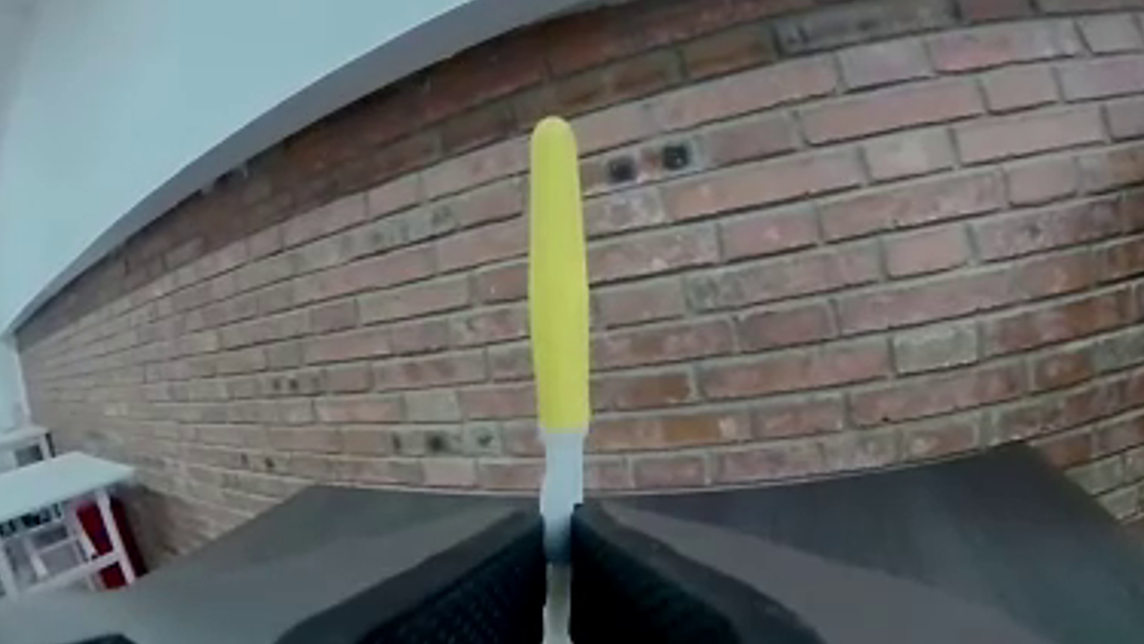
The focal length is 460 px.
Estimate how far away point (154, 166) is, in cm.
75.3
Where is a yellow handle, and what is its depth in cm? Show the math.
Position in the image: (559, 288)
Opposite edges: (558, 120), (558, 431)
Size in pixels = 431 - 120 = 311 px
Actual size ≈ 8.2 cm
Depth = focal length · actual size / size in pixels = 460 · 8.2 / 311 = 12.1 cm
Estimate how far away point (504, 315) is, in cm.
65.9
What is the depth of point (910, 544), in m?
0.352
